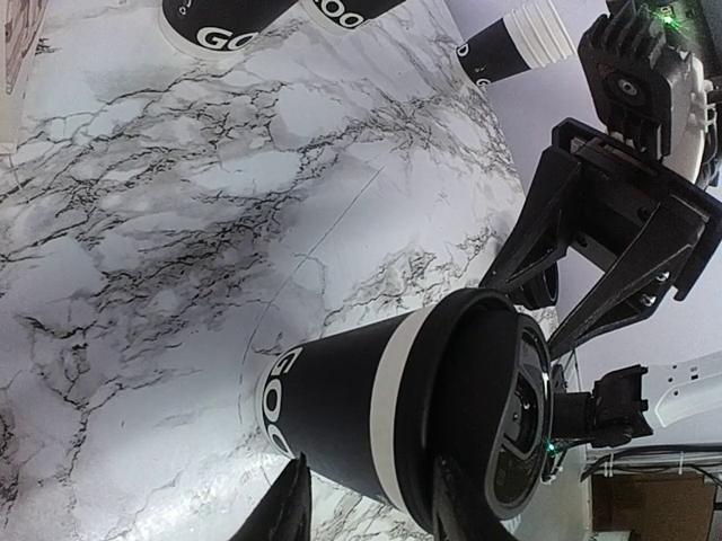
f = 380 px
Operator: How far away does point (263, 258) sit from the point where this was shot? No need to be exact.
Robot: 200 mm
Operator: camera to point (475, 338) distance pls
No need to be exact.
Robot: 104 mm
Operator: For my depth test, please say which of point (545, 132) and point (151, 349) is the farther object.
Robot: point (545, 132)
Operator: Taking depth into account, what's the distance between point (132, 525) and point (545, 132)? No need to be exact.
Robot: 677 mm
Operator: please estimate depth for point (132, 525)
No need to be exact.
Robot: 120 mm
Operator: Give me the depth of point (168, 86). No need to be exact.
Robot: 171 mm
